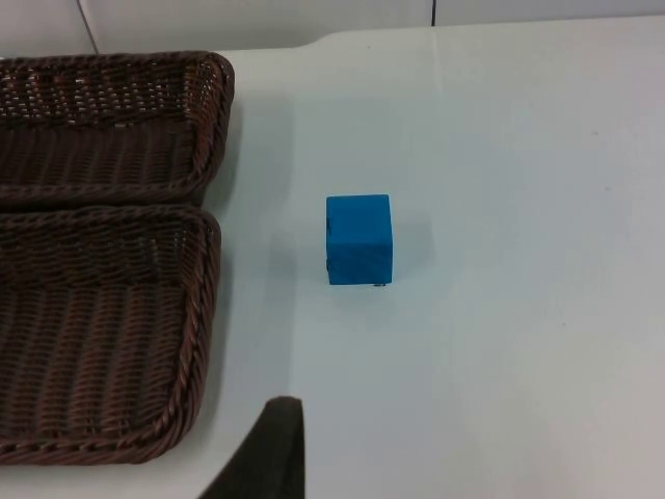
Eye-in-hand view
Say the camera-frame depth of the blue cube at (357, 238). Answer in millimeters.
453

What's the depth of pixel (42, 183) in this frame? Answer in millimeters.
561

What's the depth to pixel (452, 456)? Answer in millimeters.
393

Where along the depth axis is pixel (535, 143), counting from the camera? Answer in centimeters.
57.8

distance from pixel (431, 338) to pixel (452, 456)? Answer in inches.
3.5

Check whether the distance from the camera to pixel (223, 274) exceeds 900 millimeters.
no

